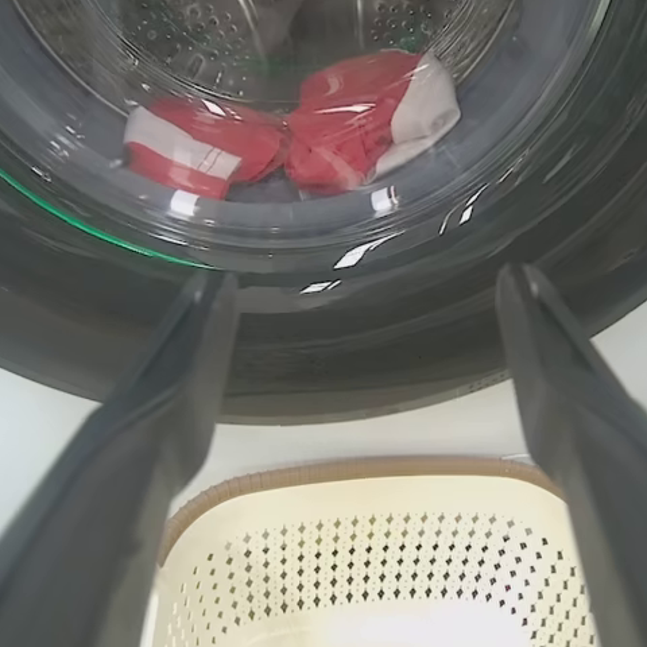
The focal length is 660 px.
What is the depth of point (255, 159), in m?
0.389
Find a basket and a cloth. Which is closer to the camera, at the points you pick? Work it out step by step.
Basket: pixel (382, 568), depth ≈ 49.6 cm
Cloth: pixel (375, 113), depth ≈ 38.6 cm
Depths: 38.6 < 49.6
Closer: cloth
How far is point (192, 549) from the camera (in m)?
0.418
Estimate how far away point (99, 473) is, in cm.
6.8
